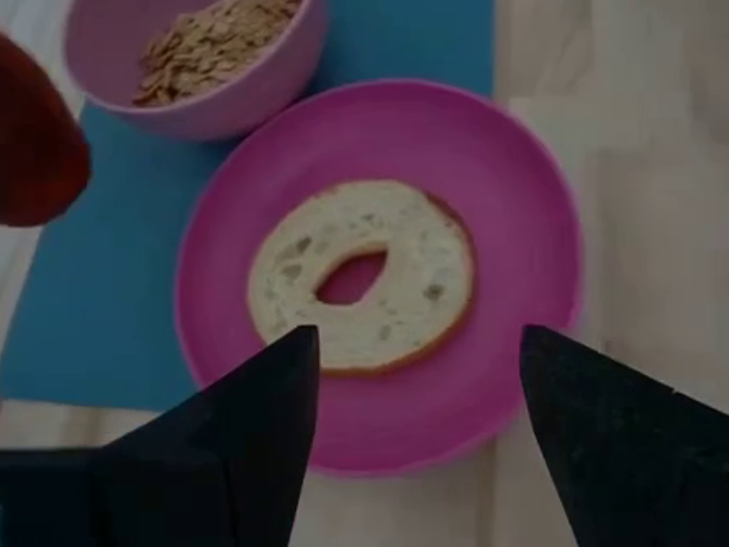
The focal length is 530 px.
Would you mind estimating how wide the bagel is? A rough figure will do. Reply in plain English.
The width across the bagel works out to 11 centimeters.
